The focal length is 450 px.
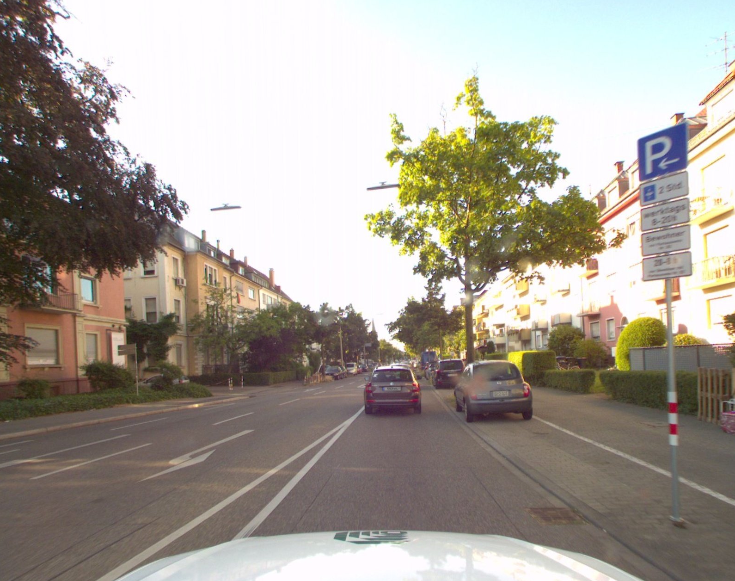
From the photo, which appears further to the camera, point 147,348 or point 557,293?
point 557,293

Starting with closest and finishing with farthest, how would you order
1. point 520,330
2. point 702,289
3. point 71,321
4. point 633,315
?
point 702,289, point 71,321, point 633,315, point 520,330

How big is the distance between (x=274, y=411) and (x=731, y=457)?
12.6 metres

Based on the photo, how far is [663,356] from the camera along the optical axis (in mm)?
13746

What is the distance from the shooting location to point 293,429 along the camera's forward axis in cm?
1039

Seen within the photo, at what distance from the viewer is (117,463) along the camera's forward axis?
23.8 ft

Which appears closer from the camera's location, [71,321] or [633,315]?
[71,321]

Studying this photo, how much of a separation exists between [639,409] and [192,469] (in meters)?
11.0

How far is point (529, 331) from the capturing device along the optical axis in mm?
50062

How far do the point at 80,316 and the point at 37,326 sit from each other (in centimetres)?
302

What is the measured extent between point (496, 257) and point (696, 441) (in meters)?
9.29

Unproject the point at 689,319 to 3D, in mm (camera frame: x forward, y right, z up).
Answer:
(21981, 15682, -1450)

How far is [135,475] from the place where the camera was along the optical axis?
6.26 meters

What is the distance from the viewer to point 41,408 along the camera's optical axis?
1719cm

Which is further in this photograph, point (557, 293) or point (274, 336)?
point (274, 336)

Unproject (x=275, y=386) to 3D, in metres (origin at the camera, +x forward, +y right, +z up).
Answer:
(37.99, -7.99, -8.18)

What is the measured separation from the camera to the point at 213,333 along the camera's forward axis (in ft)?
130

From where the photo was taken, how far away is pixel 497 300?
6307 centimetres

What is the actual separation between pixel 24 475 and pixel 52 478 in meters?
0.70

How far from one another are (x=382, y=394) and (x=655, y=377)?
23.3 feet

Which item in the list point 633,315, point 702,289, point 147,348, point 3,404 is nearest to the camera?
point 3,404

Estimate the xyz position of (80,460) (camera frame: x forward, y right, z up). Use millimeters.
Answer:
(7630, -5157, -3002)

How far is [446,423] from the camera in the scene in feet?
36.2
